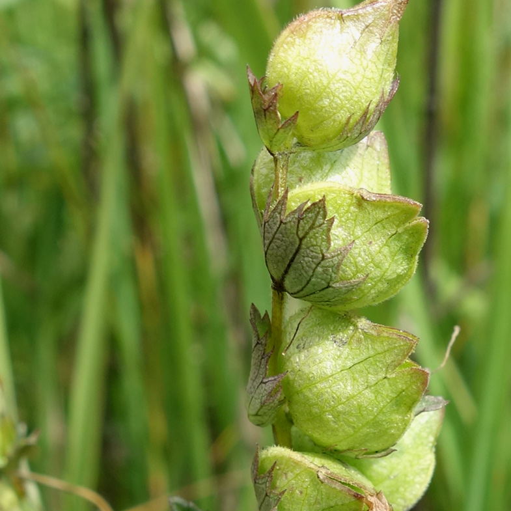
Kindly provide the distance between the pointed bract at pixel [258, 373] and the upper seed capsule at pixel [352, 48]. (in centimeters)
Approx. 3.1 centimeters
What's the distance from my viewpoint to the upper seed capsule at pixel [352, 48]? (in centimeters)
Approx. 10.8 centimeters
